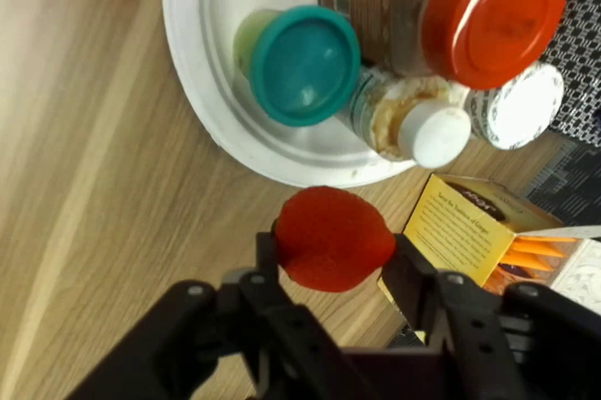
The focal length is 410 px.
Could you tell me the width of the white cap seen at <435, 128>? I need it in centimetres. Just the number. 2.9
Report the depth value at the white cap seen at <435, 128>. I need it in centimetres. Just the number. 16.2
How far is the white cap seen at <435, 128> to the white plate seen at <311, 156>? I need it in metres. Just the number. 0.099
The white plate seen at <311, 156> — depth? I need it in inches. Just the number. 10.0
